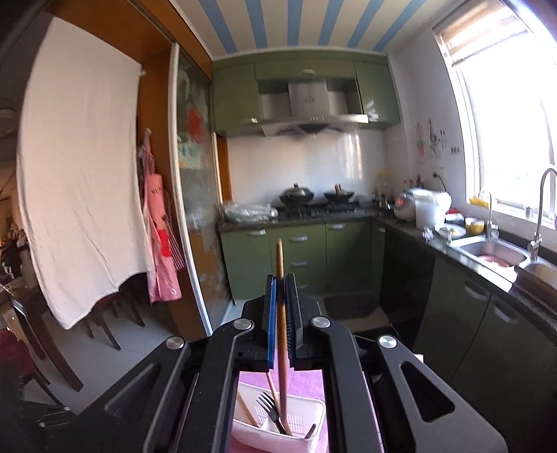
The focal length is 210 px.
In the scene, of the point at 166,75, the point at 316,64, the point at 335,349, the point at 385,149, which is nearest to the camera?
the point at 335,349

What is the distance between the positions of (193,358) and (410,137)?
2.143 m

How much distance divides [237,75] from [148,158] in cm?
115.9

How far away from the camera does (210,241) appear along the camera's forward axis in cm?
158.2

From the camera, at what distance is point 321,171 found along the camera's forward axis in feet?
6.920

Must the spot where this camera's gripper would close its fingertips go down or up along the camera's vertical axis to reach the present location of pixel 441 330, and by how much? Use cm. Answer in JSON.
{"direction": "down", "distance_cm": 43.9}

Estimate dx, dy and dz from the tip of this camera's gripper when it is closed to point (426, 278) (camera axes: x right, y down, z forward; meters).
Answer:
(0.765, 0.212, 0.753)

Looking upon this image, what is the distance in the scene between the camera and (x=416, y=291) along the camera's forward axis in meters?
0.990

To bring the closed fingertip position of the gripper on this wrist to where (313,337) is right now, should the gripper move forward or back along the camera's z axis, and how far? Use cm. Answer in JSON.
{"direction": "back", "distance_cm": 5.4}

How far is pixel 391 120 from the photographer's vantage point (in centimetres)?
159.7

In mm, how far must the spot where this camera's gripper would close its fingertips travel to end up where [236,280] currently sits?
1825

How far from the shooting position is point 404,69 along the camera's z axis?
1.310m

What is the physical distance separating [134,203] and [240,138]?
53.73 inches

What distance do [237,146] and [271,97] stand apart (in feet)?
2.119

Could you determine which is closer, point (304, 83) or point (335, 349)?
point (335, 349)

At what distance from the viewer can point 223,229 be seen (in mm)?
1740

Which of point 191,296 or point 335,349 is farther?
point 191,296

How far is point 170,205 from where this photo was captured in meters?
1.157

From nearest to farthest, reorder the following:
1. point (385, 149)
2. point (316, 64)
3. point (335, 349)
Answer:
point (335, 349), point (316, 64), point (385, 149)

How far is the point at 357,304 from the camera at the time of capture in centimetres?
171.6

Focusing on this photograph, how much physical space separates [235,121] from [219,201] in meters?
0.737

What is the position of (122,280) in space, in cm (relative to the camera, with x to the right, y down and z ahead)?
(-85.3, 27.8, 93.6)

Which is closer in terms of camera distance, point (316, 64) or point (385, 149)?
point (316, 64)

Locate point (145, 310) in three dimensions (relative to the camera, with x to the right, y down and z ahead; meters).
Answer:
(-1.353, 0.833, 1.805)

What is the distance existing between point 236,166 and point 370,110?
4.734 ft

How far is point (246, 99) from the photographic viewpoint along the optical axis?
5.337 feet

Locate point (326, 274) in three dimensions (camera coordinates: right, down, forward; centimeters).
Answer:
(42.8, 38.3, 180.7)
